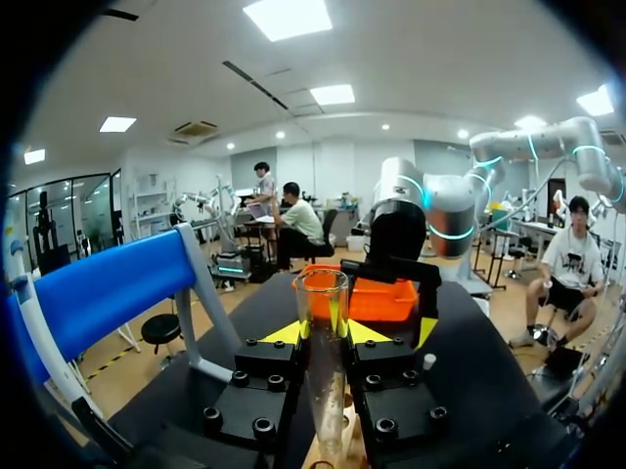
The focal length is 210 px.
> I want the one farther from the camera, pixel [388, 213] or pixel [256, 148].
pixel [256, 148]
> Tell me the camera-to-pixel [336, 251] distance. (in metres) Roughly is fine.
3.8 m
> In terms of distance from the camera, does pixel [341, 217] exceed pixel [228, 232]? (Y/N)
Y
